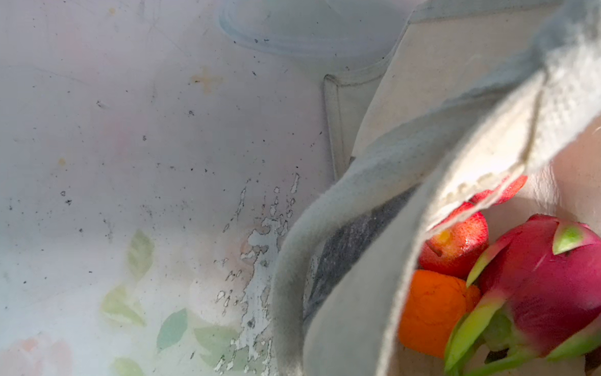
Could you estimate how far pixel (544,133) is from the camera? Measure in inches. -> It's roughly 2 in from the lens.
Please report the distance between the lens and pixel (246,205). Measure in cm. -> Pixel (246,205) sits about 28 cm away.
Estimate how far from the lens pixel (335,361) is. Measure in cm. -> It's 8 cm away.
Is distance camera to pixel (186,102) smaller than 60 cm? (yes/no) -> Yes
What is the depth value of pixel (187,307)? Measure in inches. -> Roughly 10 in from the viewpoint.
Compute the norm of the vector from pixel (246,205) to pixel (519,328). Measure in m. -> Looks like 0.21 m.
